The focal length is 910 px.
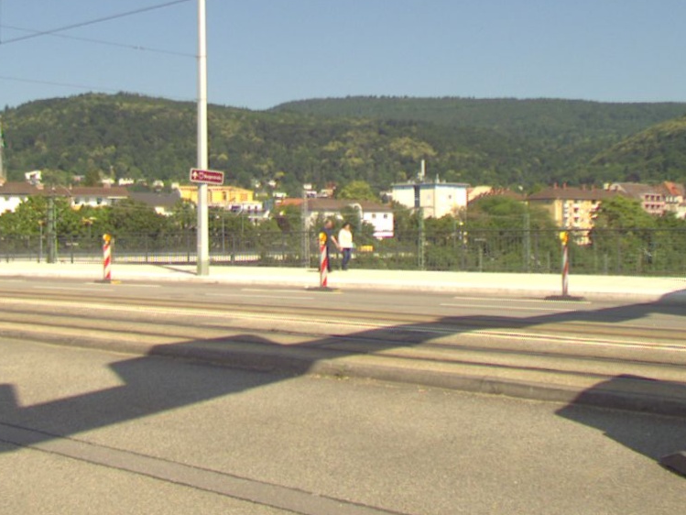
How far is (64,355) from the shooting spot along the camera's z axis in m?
9.65

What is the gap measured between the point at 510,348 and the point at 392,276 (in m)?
20.5

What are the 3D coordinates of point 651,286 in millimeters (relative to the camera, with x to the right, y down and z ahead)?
(7491, 658, 23973)

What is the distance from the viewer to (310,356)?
8.77 meters

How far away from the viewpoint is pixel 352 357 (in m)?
8.71

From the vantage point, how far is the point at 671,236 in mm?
26334

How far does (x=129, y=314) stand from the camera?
12945mm

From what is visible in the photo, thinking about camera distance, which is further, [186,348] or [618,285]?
[618,285]

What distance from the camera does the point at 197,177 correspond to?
29.4m

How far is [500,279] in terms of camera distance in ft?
88.8

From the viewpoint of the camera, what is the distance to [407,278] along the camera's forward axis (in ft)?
93.4

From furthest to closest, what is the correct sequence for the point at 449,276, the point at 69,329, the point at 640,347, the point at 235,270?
the point at 235,270, the point at 449,276, the point at 69,329, the point at 640,347

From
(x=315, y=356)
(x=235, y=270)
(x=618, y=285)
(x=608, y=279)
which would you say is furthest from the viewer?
(x=235, y=270)

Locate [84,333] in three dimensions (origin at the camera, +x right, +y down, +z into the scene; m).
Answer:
(-3.07, 0.88, 10.63)

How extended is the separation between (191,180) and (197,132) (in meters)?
1.58

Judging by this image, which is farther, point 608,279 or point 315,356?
point 608,279

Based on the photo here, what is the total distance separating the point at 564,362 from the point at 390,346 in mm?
1812

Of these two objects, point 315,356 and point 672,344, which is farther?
point 672,344

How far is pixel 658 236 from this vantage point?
26495 mm

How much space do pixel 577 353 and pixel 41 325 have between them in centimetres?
655

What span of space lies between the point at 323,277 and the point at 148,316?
55.4 feet

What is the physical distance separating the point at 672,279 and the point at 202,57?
50.5 ft

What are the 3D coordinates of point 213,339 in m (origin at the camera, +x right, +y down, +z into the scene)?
(-1.46, 0.90, 10.23)
